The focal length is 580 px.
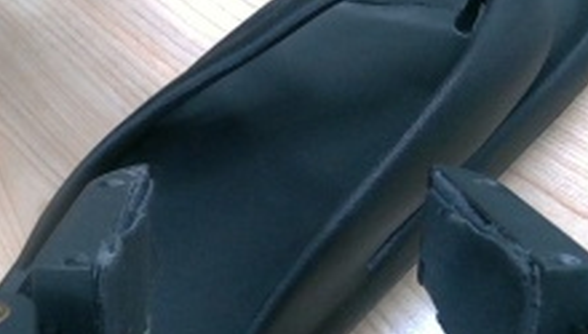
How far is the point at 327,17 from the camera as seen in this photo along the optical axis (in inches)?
9.01

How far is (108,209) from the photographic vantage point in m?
0.083

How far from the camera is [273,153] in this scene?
7.84 inches

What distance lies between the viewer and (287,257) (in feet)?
0.583

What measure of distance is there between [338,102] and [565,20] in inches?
3.22

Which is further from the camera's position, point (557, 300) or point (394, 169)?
point (394, 169)

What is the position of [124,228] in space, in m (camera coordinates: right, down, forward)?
(-0.024, 0.009, 0.079)

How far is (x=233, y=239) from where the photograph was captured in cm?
18.5

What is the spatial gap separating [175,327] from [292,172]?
0.063 metres

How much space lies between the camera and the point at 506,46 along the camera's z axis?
0.599 feet

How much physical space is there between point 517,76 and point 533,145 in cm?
3.1

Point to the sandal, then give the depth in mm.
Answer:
(372, 110), 202 mm

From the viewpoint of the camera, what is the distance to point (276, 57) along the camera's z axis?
8.63 inches

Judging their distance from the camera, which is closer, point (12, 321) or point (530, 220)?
point (12, 321)

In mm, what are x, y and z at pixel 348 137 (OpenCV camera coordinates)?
(18, -10, 198)

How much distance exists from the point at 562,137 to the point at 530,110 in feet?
0.066

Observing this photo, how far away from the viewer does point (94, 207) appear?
0.275ft

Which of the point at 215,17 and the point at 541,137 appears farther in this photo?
the point at 215,17
